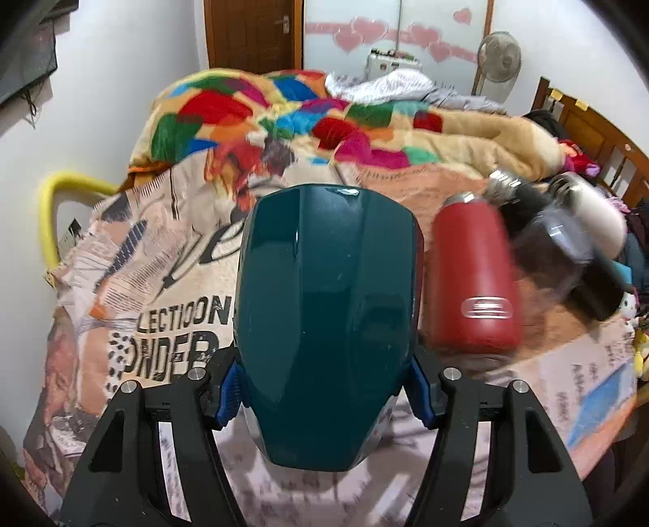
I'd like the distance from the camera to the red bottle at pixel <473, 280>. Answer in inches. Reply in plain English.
The range from the camera to the red bottle at pixel <473, 280> is 4.7 inches.
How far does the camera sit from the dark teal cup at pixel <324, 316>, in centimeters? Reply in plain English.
From the lens, the dark teal cup at pixel <324, 316> is about 7.3 centimeters away.
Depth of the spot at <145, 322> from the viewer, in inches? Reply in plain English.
Along the camera's viewing axis, the spot at <145, 322> is 7.8 inches out.
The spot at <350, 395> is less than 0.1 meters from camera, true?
yes
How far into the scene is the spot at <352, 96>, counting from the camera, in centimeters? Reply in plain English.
The z-distance from the camera to the spot at <352, 96> is 68.2 centimeters.
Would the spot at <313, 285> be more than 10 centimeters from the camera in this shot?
no
